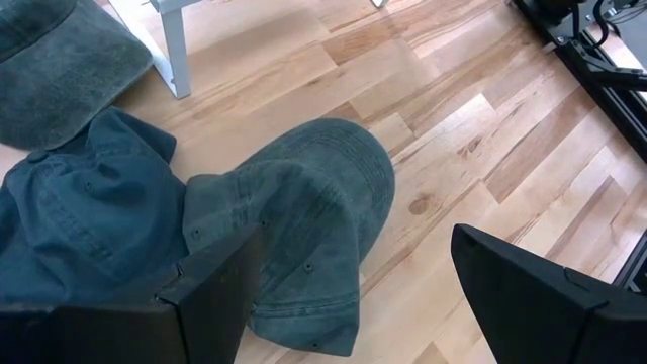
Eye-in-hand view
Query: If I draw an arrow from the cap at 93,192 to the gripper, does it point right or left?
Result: Right
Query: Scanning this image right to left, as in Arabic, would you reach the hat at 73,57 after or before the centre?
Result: After
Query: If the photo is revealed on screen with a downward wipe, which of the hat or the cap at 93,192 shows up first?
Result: The hat
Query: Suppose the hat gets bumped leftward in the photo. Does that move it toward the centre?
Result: No
